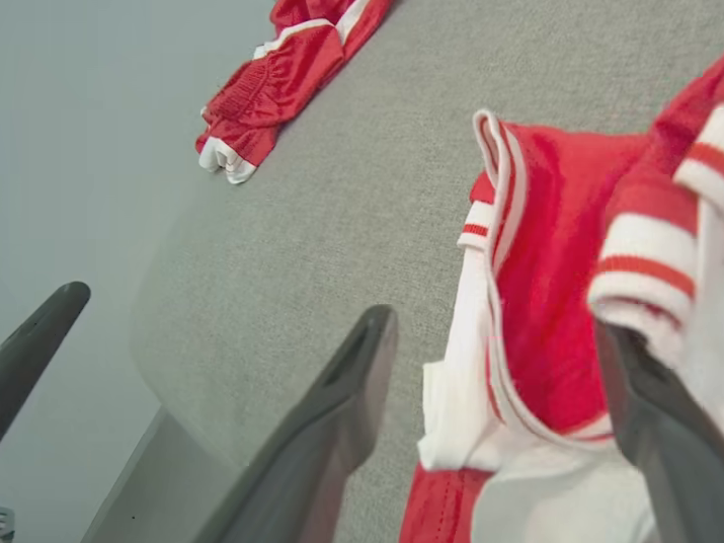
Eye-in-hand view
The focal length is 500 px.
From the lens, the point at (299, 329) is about 28.6cm away.
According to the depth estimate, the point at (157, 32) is 94.1cm from the camera.
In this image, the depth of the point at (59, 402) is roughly 98.3cm.
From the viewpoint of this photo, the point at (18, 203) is 90.5cm away.
